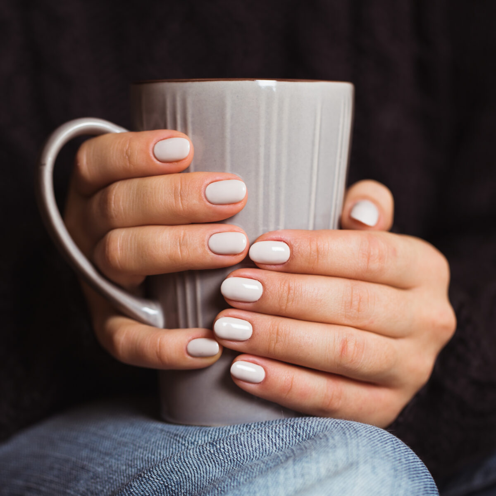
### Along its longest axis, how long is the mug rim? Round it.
8 cm.

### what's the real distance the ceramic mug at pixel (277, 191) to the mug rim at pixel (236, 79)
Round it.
4 cm.

